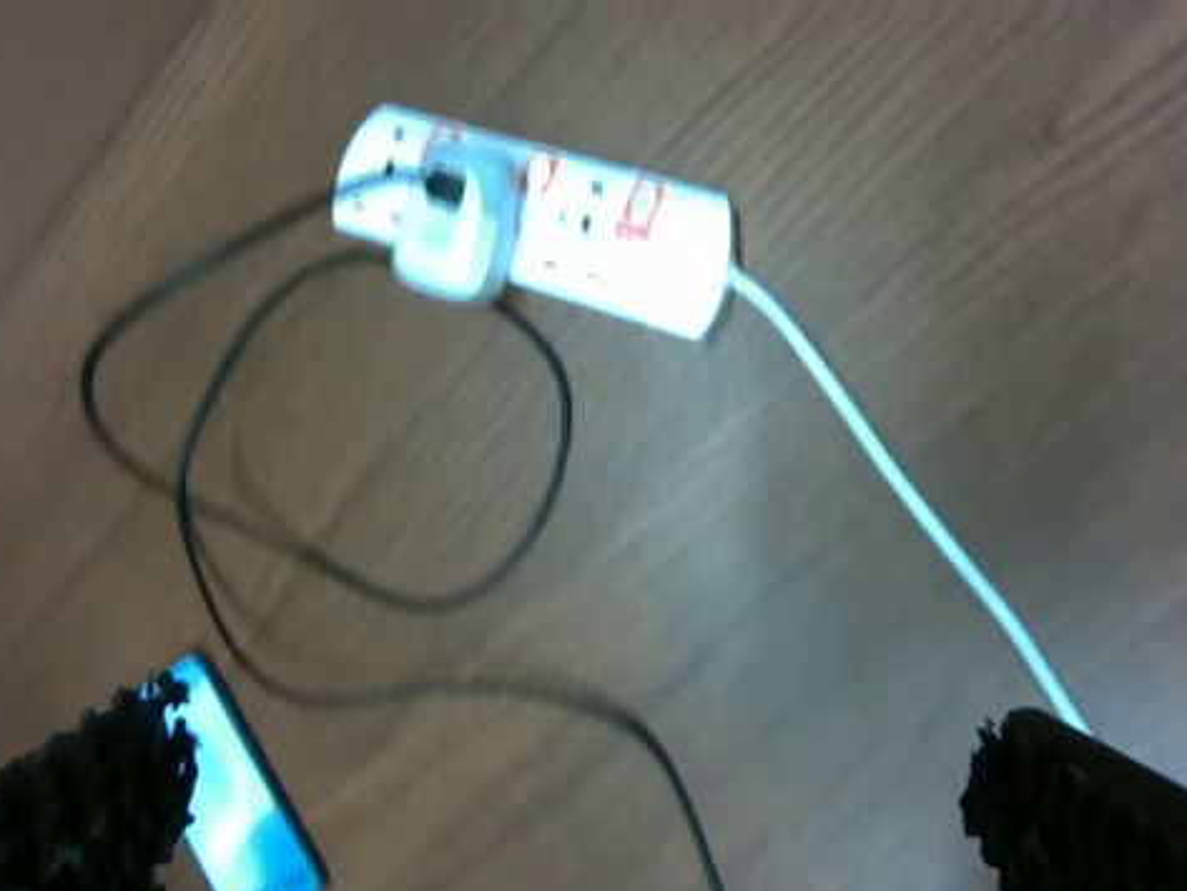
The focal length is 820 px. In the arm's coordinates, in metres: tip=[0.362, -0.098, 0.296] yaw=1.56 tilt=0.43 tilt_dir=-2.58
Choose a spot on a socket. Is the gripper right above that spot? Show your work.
Socket: at (626, 234)
Going straight down, the gripper lands at: (756, 477)
Error right in the image ~ -0.060 m
Error up in the image ~ 0.113 m
Image right, in the arm's axes = (cos(yaw), sin(yaw)) = (cos(1.56), sin(1.56)) = (0.011, 1.000)
Image up, in the arm's axes = (-sin(yaw), cos(yaw)) = (-1.000, 0.011)
Move = error right * image right + error up * image up = -0.060 * (0.011, 1.000) + 0.113 * (-1.000, 0.011) = (-0.114, -0.059) m
Target = tip + move = (0.362, -0.098) + (-0.114, -0.059) = (0.248, -0.157) m
Distance to move = sqrt((-0.114)**2 + (-0.059)**2) = 0.128 m
Lined up (within 0.02 m)? 0.128 >= 0.02, so no
